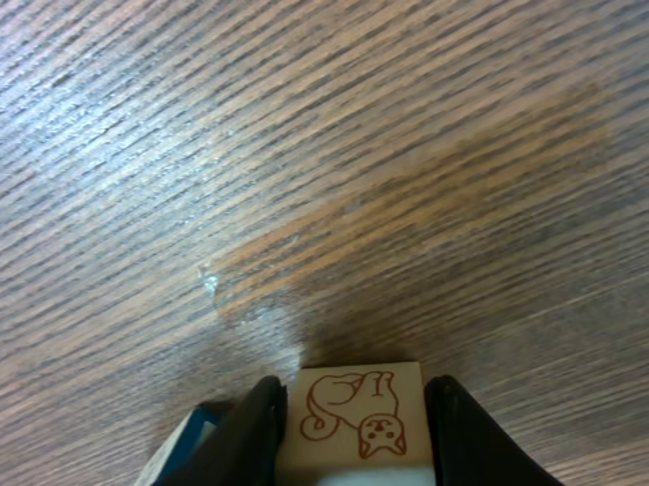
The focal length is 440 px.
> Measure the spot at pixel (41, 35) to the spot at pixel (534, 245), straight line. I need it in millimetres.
About 106 mm
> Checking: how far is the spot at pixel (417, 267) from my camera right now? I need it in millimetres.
About 96 mm
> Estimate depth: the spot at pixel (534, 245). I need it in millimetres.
About 90 mm
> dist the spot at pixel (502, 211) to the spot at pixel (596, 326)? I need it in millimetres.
About 37 mm
